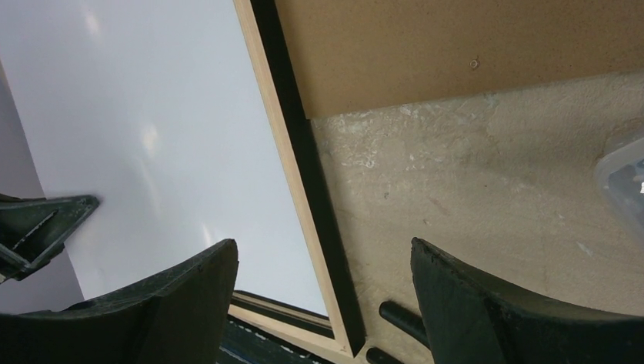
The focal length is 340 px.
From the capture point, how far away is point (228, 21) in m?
0.246

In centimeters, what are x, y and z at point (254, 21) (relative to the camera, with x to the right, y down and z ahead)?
(-4.1, -9.6, 20.3)

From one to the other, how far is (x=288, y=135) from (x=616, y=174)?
17.2 cm

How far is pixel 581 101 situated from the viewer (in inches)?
5.65

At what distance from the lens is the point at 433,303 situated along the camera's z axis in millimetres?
113

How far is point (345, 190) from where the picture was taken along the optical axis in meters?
0.241

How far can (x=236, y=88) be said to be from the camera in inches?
10.53

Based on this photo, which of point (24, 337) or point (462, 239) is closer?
point (24, 337)

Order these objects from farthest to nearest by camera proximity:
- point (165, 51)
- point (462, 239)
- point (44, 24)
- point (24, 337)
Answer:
1. point (44, 24)
2. point (165, 51)
3. point (462, 239)
4. point (24, 337)

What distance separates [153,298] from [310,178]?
0.167 m

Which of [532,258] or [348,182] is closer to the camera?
[532,258]

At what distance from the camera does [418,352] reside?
0.845 ft

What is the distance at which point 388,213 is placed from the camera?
0.226m

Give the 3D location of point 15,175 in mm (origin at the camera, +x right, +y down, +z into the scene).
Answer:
(-617, -12, 675)

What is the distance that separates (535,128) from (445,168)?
0.050 m

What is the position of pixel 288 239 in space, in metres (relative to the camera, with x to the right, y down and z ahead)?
(-0.030, 0.052, 0.299)

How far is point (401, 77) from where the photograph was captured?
18.7cm

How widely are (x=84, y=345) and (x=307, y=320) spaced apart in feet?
0.919

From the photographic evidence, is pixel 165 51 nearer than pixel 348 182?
No

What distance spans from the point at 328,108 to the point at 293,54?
1.71 inches

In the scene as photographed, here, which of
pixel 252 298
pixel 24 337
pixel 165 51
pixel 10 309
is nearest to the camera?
pixel 24 337

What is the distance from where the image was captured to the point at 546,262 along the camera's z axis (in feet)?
0.579

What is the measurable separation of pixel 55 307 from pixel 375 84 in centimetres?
89.4
